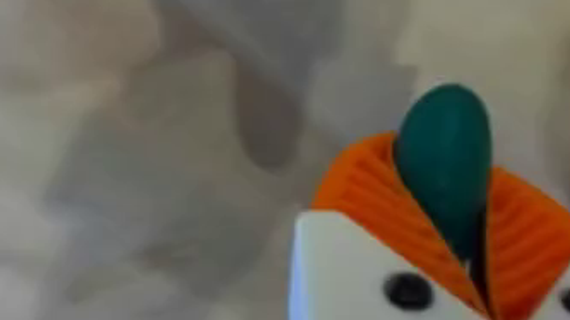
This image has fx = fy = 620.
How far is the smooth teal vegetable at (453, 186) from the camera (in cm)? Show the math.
Actual size ~ 2.0 cm
Edges: (404, 186), (488, 186)
Apparent size = 488 - 404 = 84 px
Depth = focal length * actual size / apparent size = 620 * 2.0 / 84 = 14.8 cm
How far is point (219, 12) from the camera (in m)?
0.223
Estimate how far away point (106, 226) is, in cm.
24.7
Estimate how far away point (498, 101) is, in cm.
28.5
